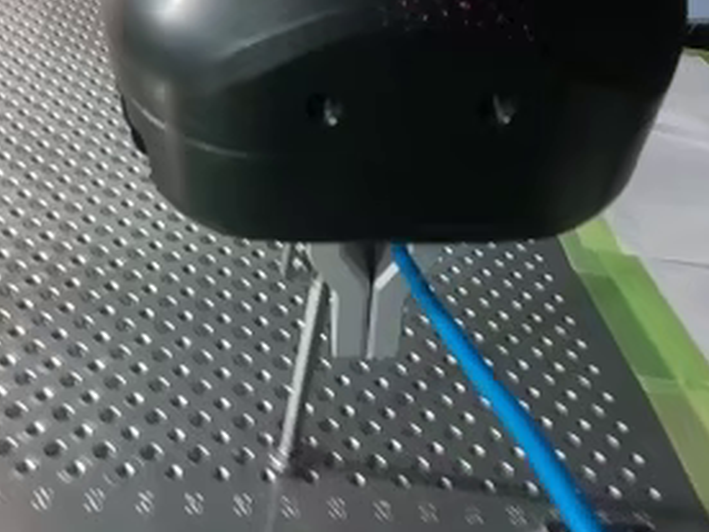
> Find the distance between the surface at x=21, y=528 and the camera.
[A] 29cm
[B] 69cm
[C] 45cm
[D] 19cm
A
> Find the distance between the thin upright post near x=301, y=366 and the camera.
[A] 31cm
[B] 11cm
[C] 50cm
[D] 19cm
A
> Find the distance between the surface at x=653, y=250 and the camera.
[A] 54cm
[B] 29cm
A
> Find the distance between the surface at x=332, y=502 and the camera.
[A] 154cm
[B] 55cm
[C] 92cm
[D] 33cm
D
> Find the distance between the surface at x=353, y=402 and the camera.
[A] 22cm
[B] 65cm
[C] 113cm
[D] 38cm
D
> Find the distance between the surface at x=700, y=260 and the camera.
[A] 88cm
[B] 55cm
B
